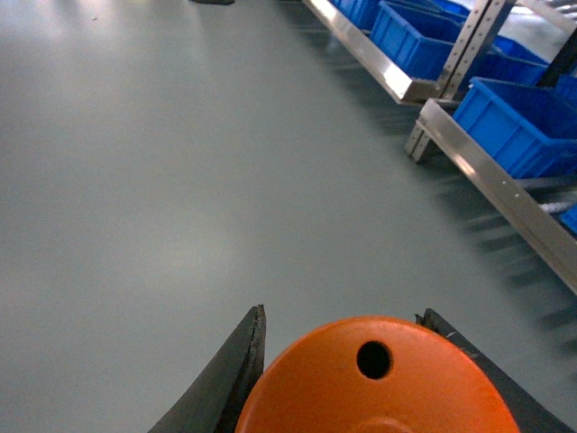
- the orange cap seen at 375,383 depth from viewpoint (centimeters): 6.3
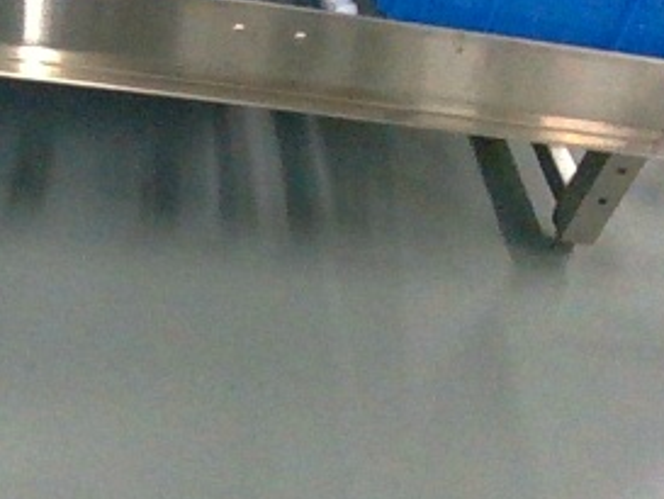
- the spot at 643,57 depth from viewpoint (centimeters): 103.2
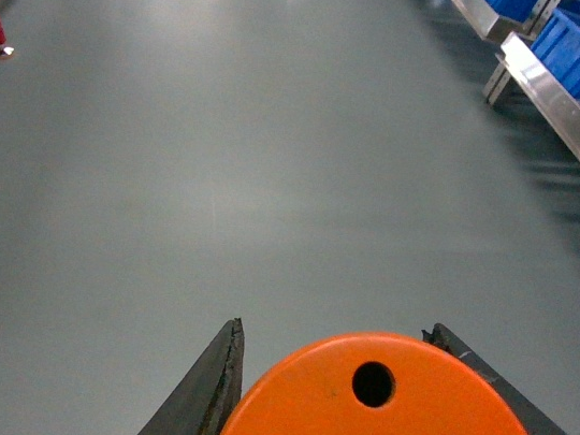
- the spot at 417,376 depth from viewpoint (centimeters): 6.4
